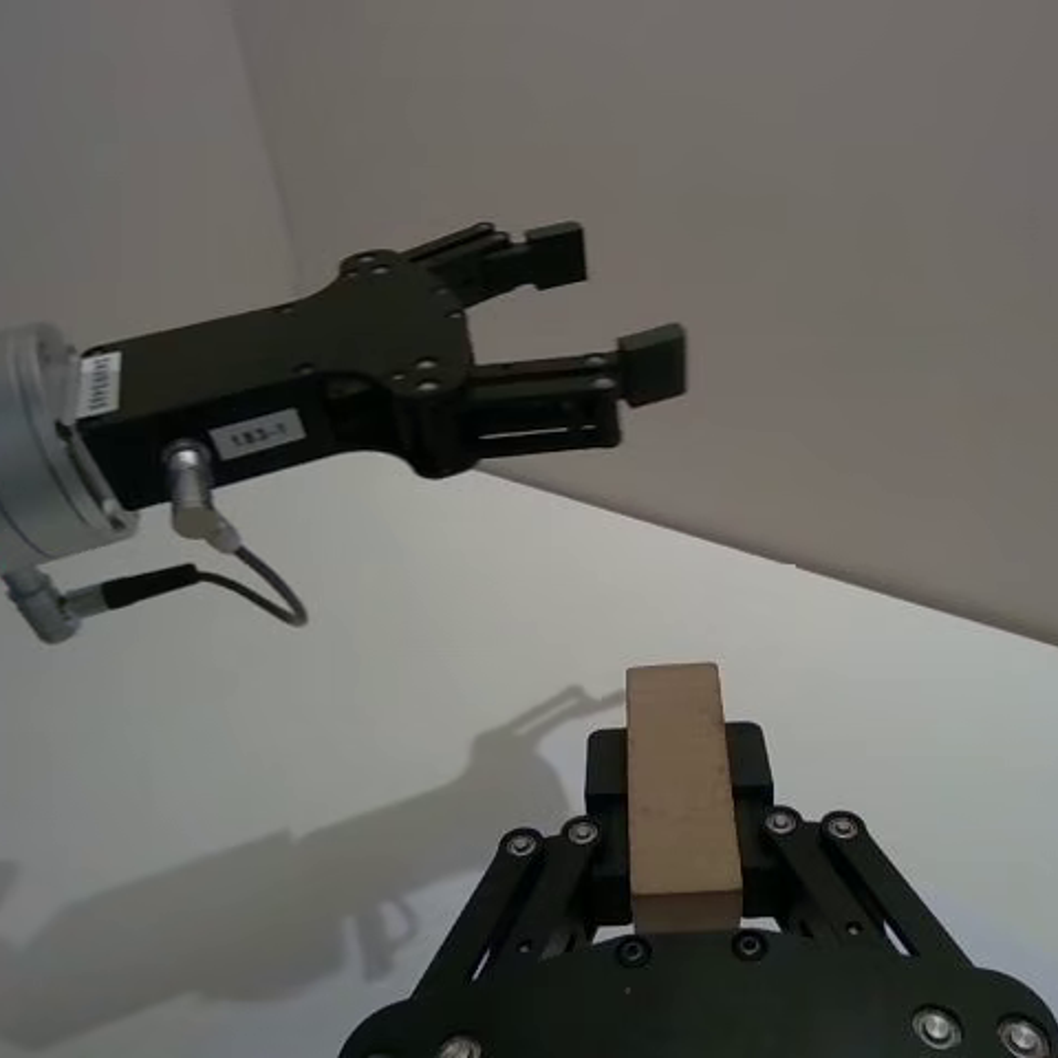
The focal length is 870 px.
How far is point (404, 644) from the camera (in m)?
0.481
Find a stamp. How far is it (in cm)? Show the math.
Position in the image: (682, 776)
Opposite edges: (628, 800), (731, 795)
Size in the image = √((731 - 628)² + (800 - 795)²) = 103 px
Real size ≈ 1.7 cm
Distance from the camera = focal length · real size / size in the image = 870 · 1.7 / 103 = 14.4 cm
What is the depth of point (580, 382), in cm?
21.4
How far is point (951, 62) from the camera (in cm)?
35.4
